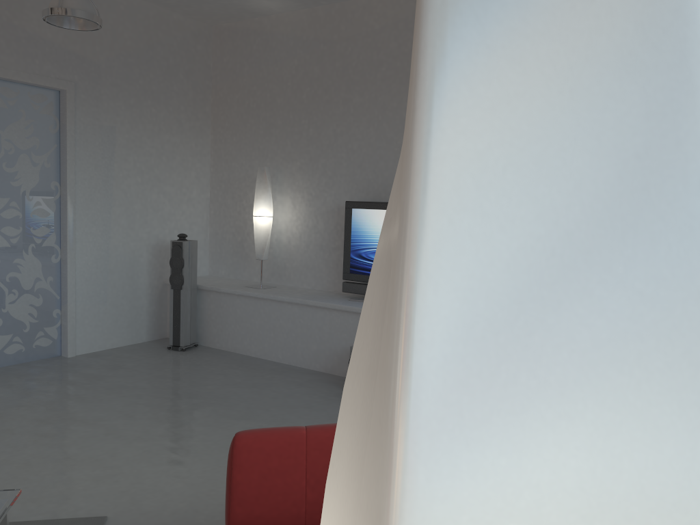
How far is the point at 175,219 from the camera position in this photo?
667 cm

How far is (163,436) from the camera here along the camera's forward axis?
3.90m

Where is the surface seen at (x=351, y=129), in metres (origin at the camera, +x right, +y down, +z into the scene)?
(0.01, -1.30, 5.94)

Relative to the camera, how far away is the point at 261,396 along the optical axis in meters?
4.77

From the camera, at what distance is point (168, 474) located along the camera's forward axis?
3363 mm

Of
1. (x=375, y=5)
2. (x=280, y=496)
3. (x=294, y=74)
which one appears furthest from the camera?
(x=294, y=74)

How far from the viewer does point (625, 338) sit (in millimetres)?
287

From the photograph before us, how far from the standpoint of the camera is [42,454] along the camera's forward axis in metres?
3.56

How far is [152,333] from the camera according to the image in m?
6.53

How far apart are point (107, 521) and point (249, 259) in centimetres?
413

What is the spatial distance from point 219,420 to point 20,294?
2.48m

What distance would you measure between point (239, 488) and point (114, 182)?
462 centimetres

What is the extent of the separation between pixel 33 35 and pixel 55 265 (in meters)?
2.03

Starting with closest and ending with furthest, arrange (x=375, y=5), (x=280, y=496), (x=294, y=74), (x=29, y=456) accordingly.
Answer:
(x=280, y=496)
(x=29, y=456)
(x=375, y=5)
(x=294, y=74)

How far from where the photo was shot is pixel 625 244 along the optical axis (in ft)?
0.94

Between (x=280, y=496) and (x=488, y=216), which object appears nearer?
(x=488, y=216)

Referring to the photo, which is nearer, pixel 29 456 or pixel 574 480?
pixel 574 480

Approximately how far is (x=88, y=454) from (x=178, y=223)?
3525 mm

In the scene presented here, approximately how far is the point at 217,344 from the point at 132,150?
215cm

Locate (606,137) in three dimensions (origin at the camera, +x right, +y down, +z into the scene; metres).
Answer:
(0.12, -0.06, 0.29)

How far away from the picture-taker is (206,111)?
22.7 feet

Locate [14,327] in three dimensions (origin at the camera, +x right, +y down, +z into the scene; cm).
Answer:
(-297, 57, 538)

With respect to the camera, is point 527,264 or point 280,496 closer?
point 527,264
